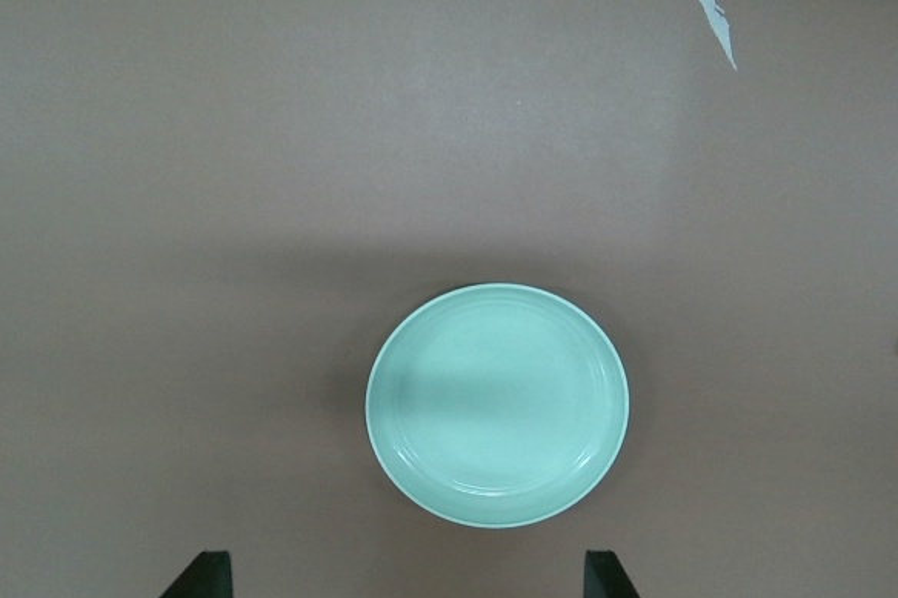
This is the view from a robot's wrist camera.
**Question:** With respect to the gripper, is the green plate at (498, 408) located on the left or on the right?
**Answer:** right

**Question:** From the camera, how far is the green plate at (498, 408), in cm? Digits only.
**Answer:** 47.0

